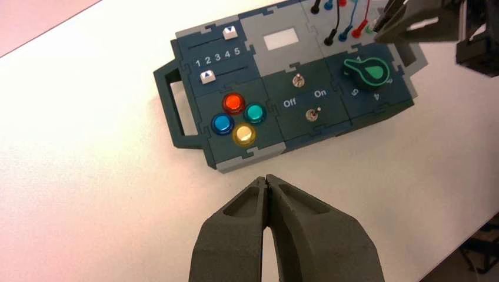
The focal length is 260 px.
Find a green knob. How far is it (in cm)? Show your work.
Position in the image: (368, 70)
Edge pixels: (347, 74), (389, 71)
Span in the image = √((389 - 347)² + (74 - 71)²) = 42 px
True span ≈ 5.5 cm
Distance = focal length · true span / span in the image = 260 · 5.5 / 42 = 34.0 cm
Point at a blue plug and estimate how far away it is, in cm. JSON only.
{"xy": [343, 35], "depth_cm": 36.9}
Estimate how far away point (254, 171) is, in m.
0.43
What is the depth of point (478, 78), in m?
0.46
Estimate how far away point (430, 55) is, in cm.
46.5
